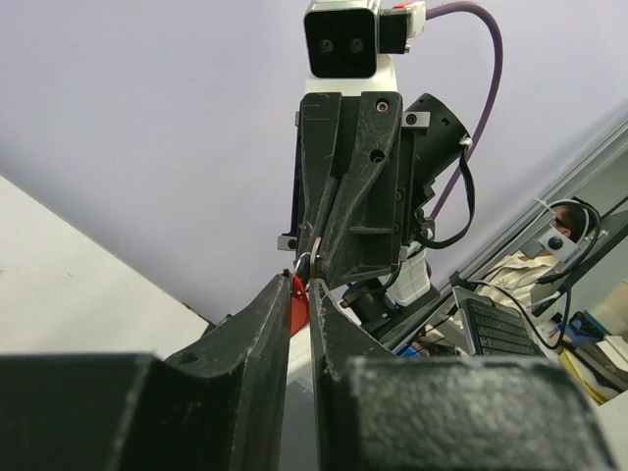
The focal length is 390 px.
Distance between end-effector fingertips and the red tag at <299, 296> (m)? Digits only. -> 0.006
